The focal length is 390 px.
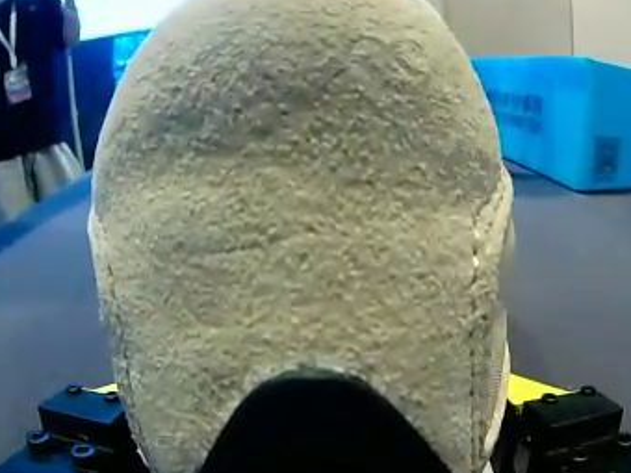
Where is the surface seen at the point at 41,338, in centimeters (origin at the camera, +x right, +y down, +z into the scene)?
(-14.9, 5.5, 16.8)

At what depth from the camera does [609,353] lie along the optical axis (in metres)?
0.132

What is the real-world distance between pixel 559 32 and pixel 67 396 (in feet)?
8.369

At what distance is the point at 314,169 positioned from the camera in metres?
0.047

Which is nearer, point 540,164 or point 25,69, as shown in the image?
point 540,164

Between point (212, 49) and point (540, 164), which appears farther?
point (540, 164)

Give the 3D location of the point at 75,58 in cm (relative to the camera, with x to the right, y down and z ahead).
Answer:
(-114.5, -83.0, 144.8)

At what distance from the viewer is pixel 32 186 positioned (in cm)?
103.1

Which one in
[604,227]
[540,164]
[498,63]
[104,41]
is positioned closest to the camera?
[604,227]

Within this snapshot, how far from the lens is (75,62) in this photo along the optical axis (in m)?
1.459

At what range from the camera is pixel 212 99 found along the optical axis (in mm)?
46

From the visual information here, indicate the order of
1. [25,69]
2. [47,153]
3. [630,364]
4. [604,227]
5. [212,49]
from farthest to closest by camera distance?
[47,153] → [25,69] → [604,227] → [630,364] → [212,49]

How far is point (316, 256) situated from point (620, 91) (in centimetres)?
42.8

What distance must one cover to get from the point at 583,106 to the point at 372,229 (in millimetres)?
389

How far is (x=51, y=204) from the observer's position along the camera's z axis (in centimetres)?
41.0

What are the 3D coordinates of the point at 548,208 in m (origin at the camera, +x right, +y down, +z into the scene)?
(0.205, -0.024, 0.300)

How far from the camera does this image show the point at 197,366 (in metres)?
0.049

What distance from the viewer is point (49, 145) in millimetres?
1070

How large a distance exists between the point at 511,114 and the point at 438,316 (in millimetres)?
492

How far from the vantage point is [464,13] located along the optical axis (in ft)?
5.695

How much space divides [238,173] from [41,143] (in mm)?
1370

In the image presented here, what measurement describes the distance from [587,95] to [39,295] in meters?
0.492

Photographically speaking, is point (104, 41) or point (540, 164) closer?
point (540, 164)
